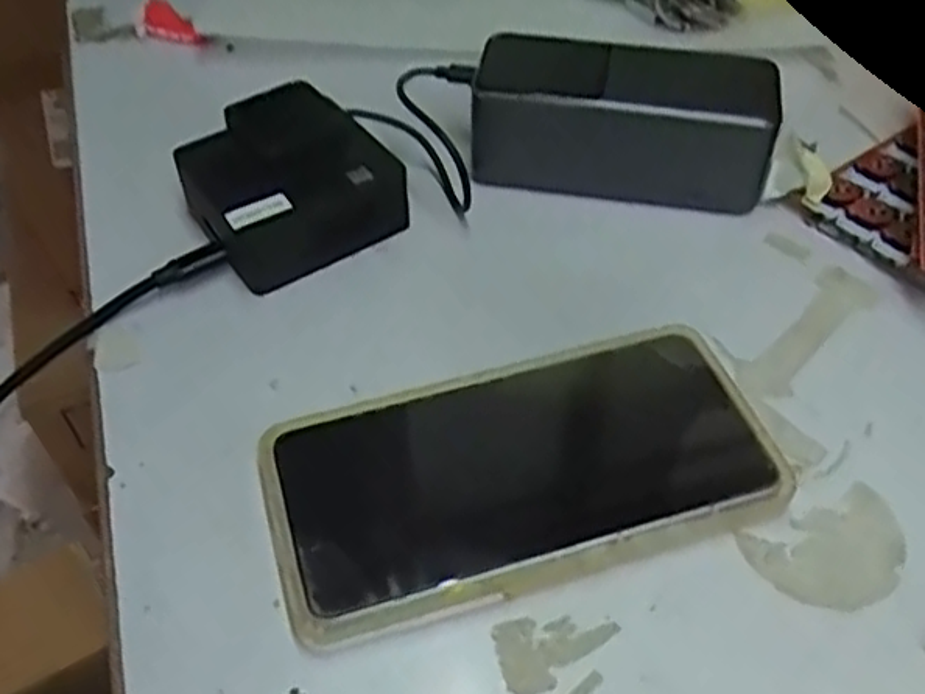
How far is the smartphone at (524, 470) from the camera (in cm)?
31.3
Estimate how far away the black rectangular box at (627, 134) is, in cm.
41.5
